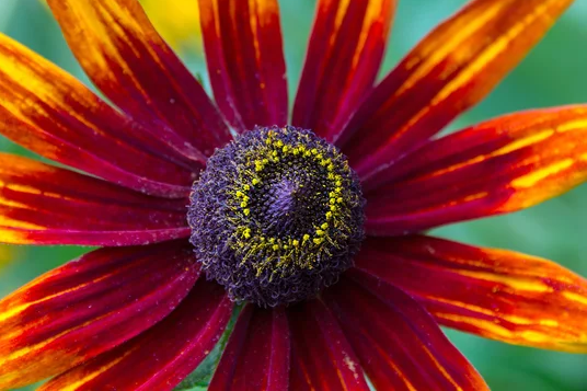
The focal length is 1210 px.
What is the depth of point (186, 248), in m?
0.134
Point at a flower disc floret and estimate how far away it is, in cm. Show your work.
Location: (276, 216)
Opposite edges: (232, 297), (318, 137)
Span in the image = sqrt((318 - 232)**2 + (297 - 137)**2) = 182 px
Actual span ~ 1.9 cm
Depth = focal length * actual span / span in the image = 1210 * 1.9 / 182 = 12.6 cm
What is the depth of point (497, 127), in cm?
13.1
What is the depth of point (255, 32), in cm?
13.5
